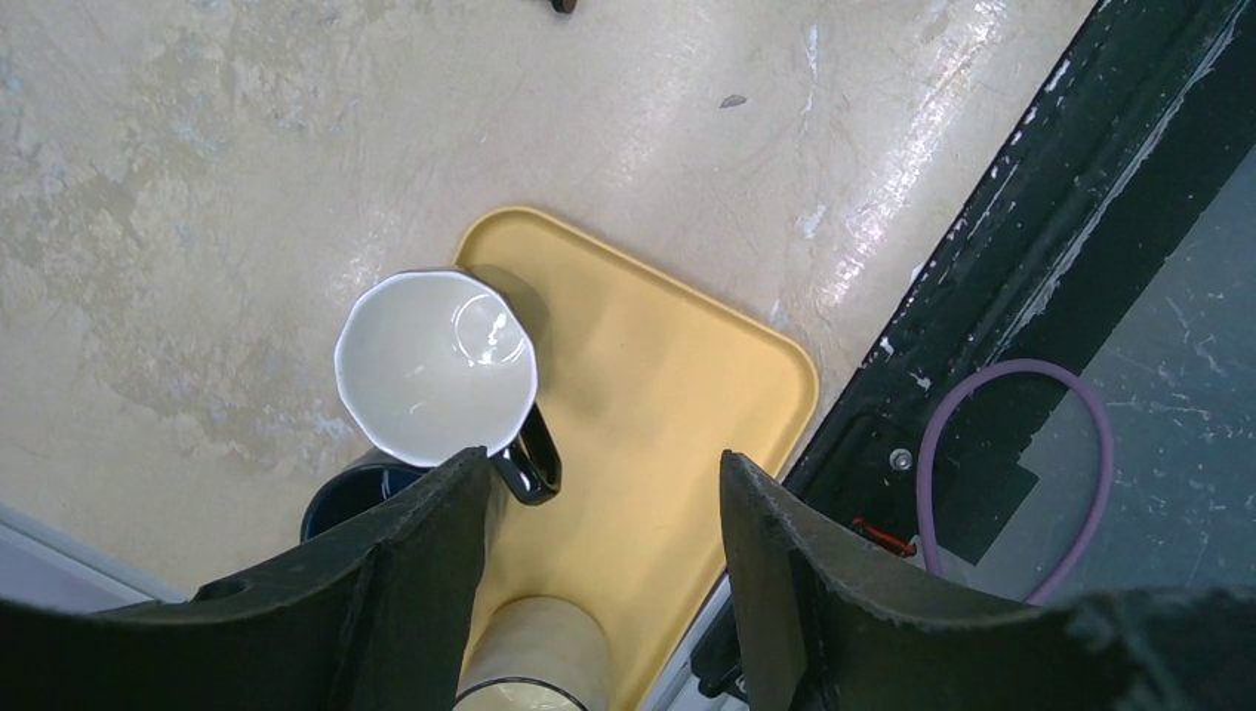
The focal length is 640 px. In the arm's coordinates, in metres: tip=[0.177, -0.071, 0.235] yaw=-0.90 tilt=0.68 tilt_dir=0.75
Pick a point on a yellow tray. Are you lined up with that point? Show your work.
Yellow tray: at (667, 371)
Going straight down, the gripper lands at: (643, 340)
Offset right in the image ≈ 0.014 m
Offset up in the image ≈ -0.018 m
Image right, in the arm's axes = (cos(yaw), sin(yaw)) = (cos(-0.90), sin(-0.90)) = (0.622, -0.783)
Image up, in the arm's axes = (-sin(yaw), cos(yaw)) = (0.783, 0.622)
Move = offset right × image right + offset up × image up = 0.014 × (0.622, -0.783) + (-0.018) × (0.783, 0.622) = (-0.005, -0.022) m
New position = tip + move = (0.177, -0.071) + (-0.005, -0.022) = (0.172, -0.093) m
Length of the move = √((-0.005)² + (-0.022)²) = 0.023 m
Lined up (within 0.02 m)? 0.023 ≥ 0.02, so no
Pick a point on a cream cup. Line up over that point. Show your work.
Cream cup: at (542, 659)
Going straight down, the gripper lands at: (643, 340)
Offset right in the image ≈ -0.048 m
Offset up in the image ≈ -0.162 m
Image right, in the arm's axes = (cos(yaw), sin(yaw)) = (cos(-0.90), sin(-0.90)) = (0.622, -0.783)
Image up, in the arm's axes = (-sin(yaw), cos(yaw)) = (0.783, 0.622)
Move = offset right × image right + offset up × image up = -0.048 × (0.622, -0.783) + (-0.162) × (0.783, 0.622) = (-0.157, -0.063) m
New position = tip + move = (0.177, -0.071) + (-0.157, -0.063) = (0.020, -0.134) m
Length of the move = √((-0.157)² + (-0.063)²) = 0.169 m
Lined up before the move (within 0.02 m)? 0.169 ≥ 0.02, so no
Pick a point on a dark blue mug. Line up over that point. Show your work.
Dark blue mug: at (347, 496)
Going straight down, the gripper lands at: (643, 340)
Offset right in the image ≈ -0.143 m
Offset up in the image ≈ -0.071 m
Image right, in the arm's axes = (cos(yaw), sin(yaw)) = (cos(-0.90), sin(-0.90)) = (0.622, -0.783)
Image up, in the arm's axes = (-sin(yaw), cos(yaw)) = (0.783, 0.622)
Move = offset right × image right + offset up × image up = -0.143 × (0.622, -0.783) + (-0.071) × (0.783, 0.622) = (-0.145, 0.068) m
New position = tip + move = (0.177, -0.071) + (-0.145, 0.068) = (0.032, -0.003) m
Length of the move = √((-0.145)² + 0.068²) = 0.160 m
Lined up before the move (within 0.02 m)? 0.160 ≥ 0.02, so no
